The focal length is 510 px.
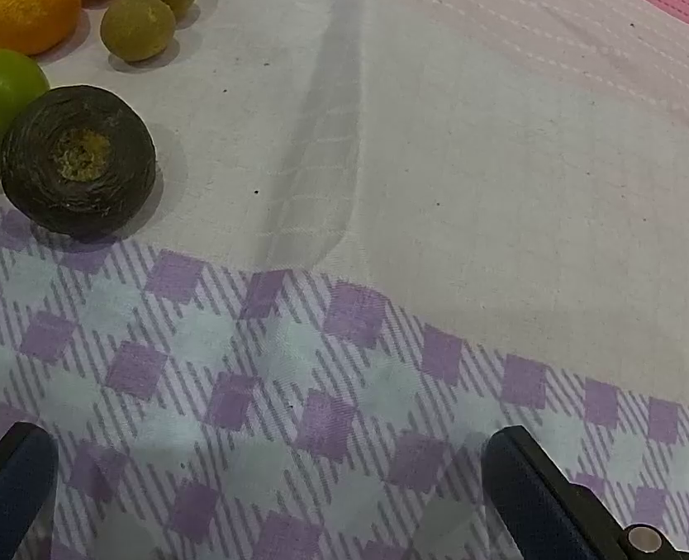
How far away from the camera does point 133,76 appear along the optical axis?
0.152 m

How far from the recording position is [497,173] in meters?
0.155

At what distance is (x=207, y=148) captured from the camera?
14.3cm

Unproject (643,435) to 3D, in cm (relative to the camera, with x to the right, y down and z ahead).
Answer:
(8.9, 4.4, 12.6)

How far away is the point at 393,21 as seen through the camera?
17.6 centimetres

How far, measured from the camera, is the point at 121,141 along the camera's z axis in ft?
0.383

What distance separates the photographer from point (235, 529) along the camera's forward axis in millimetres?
98

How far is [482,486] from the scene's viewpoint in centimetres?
11.5

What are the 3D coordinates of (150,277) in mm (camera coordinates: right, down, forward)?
(-49, -1, 124)

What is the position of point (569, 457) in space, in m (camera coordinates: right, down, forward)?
(0.061, 0.046, 0.121)

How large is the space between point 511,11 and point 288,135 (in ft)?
0.423

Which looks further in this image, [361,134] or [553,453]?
[361,134]

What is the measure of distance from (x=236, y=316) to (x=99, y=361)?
3.6 centimetres

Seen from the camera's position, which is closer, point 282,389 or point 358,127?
point 282,389

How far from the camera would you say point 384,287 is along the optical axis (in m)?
0.132

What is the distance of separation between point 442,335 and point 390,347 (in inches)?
0.58

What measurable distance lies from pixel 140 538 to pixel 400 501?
0.197 ft

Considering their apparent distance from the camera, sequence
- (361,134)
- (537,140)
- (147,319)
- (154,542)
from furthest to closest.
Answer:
(537,140)
(361,134)
(147,319)
(154,542)

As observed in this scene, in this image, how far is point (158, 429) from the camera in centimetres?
10.9

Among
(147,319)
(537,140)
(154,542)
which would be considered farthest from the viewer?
(537,140)

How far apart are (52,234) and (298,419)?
85 millimetres

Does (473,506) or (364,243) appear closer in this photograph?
(473,506)

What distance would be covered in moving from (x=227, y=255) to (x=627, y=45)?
219 mm
